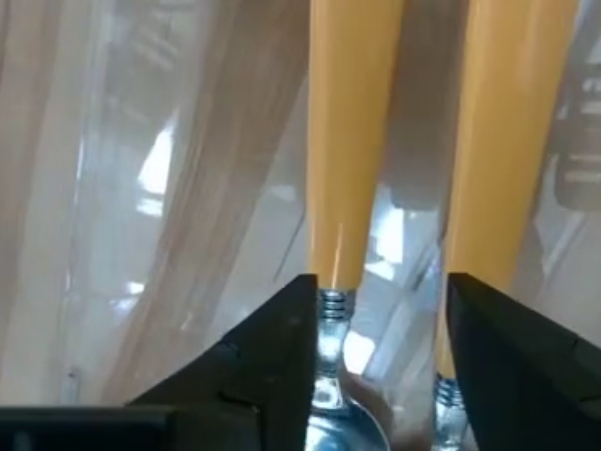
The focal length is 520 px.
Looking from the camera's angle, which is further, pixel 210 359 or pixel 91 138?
pixel 91 138

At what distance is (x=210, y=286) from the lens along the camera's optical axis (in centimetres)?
14.1

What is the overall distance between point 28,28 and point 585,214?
5.18 inches

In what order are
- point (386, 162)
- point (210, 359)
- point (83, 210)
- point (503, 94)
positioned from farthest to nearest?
point (83, 210) > point (386, 162) > point (503, 94) > point (210, 359)

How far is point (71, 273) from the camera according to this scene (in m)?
0.148

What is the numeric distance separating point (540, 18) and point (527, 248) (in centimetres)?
5.2

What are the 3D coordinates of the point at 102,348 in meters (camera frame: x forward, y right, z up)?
(0.158, -0.057, -0.036)

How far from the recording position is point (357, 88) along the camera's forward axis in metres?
0.095

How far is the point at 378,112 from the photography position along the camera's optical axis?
99 mm

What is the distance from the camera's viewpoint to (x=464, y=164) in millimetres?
100

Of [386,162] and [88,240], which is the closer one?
[386,162]

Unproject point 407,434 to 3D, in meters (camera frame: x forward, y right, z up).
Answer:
(0.145, 0.030, -0.058)

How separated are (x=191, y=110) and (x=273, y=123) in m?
0.019

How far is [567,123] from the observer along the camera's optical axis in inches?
4.06

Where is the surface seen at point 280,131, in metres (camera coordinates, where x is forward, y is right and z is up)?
(0.118, -0.004, 0.021)

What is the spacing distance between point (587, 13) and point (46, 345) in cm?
16.5

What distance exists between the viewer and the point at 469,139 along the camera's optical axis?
0.098 metres

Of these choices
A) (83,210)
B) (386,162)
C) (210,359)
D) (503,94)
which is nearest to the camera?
(210,359)

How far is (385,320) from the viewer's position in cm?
13.2

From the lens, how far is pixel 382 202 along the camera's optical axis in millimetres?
119

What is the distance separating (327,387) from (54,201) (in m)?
0.085

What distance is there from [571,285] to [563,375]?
0.208 ft

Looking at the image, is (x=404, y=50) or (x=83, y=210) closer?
(x=404, y=50)
